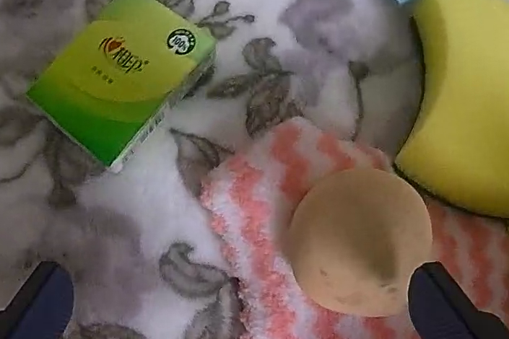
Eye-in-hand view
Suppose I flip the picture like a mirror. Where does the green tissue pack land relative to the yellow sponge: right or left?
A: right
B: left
A

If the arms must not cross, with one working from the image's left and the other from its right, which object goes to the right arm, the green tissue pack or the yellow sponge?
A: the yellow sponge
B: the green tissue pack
A

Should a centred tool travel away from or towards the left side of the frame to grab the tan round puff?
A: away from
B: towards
A

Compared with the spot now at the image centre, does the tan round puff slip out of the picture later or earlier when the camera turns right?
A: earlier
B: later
B

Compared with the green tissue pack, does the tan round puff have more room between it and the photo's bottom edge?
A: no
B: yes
A

